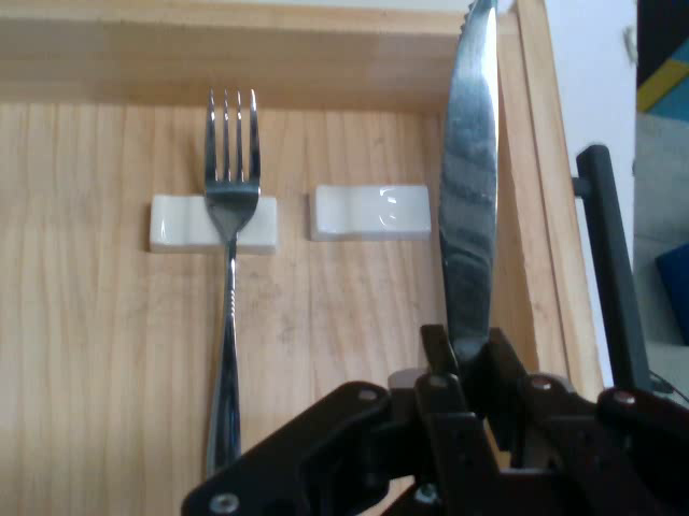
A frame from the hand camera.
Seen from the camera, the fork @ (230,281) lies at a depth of 39 cm.
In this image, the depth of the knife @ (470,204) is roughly 16 cm.
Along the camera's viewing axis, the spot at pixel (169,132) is 43 cm out.
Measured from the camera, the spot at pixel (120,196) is 42 cm away.
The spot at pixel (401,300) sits 42 cm from the camera.
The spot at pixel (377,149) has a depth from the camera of 45 cm.
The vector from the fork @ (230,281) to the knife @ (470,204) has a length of 25 cm.
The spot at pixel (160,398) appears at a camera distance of 38 cm.
